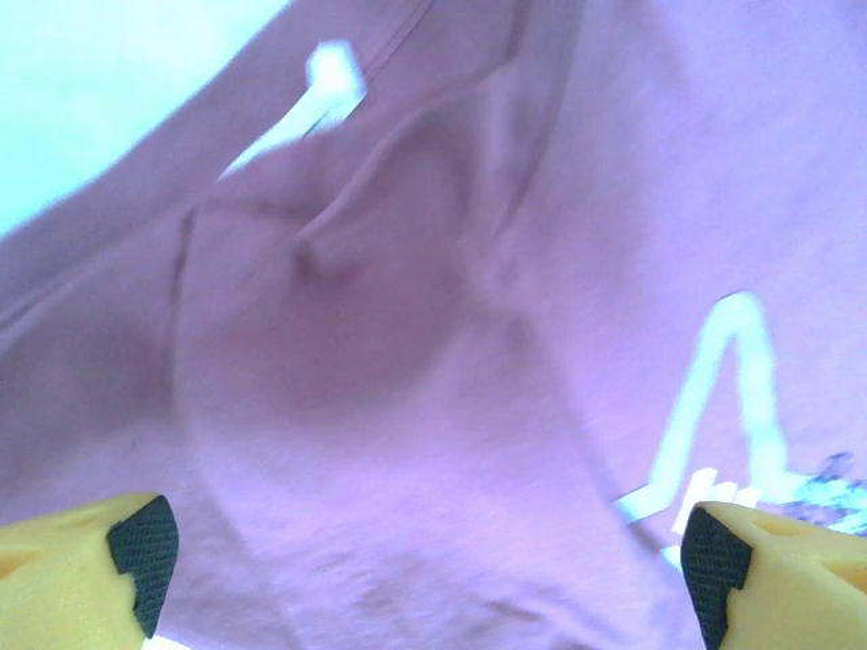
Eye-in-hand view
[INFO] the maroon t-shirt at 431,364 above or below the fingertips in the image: above
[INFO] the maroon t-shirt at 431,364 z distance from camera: 0.145 meters
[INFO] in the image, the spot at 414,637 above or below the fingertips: below
